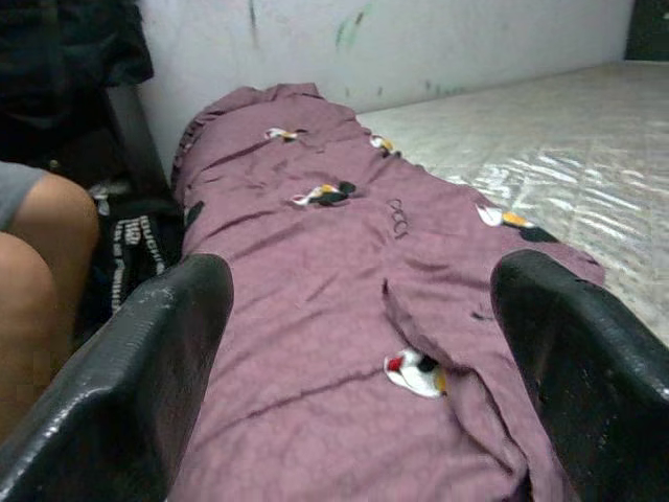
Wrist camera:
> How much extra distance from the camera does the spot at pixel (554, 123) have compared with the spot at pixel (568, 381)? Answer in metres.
Approximately 0.993 m
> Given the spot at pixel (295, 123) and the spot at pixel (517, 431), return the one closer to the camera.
The spot at pixel (517, 431)
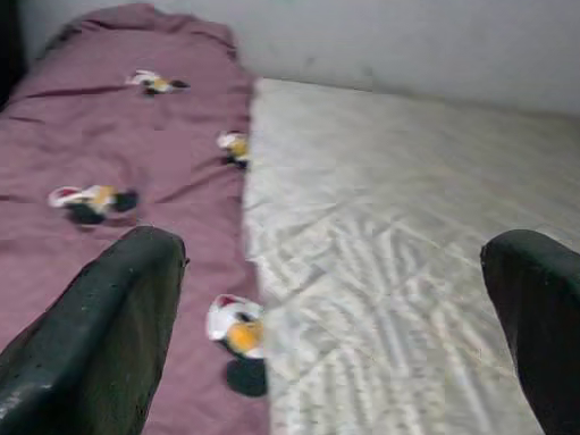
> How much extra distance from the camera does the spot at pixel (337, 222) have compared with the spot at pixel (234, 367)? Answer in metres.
Approximately 0.292 m
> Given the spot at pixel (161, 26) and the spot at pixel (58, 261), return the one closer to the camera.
The spot at pixel (58, 261)
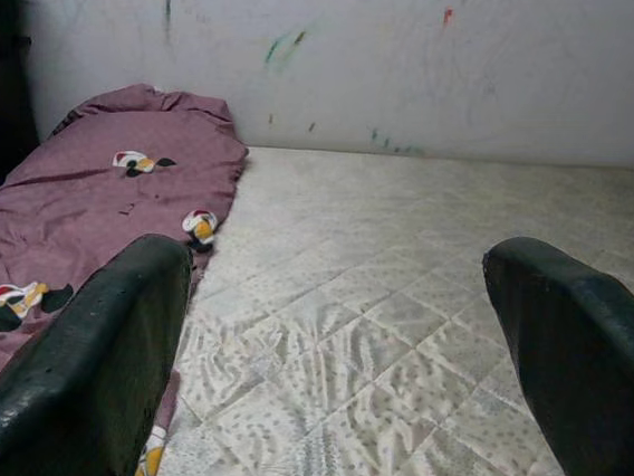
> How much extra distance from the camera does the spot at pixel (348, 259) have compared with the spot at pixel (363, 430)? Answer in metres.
Approximately 0.299 m
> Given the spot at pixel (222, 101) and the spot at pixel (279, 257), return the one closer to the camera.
The spot at pixel (279, 257)
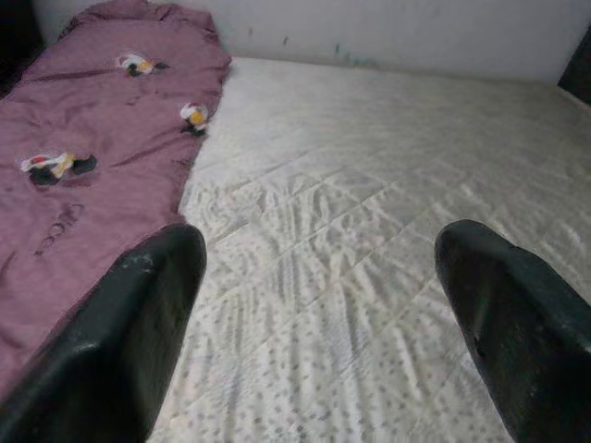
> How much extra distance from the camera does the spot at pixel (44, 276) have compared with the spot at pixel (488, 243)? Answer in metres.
Approximately 0.420 m
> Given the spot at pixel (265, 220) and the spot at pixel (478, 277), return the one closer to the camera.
The spot at pixel (478, 277)
